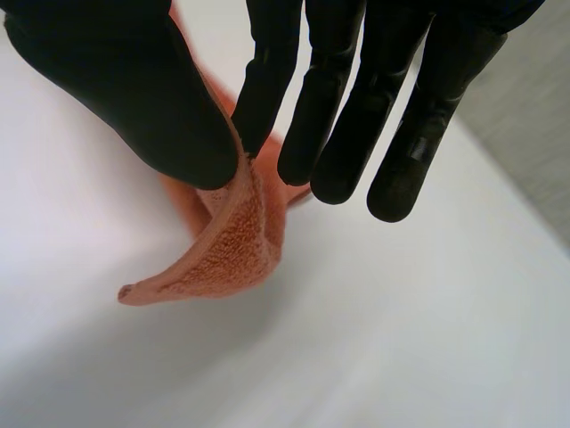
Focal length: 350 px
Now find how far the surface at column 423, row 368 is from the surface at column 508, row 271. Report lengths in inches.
9.9

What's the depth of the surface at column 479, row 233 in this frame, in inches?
20.3

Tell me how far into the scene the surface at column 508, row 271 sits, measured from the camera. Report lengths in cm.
50.2

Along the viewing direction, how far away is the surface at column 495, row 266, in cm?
49.3

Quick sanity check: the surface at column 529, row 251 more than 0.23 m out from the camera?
yep

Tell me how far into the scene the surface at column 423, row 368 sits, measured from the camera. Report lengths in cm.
34.9

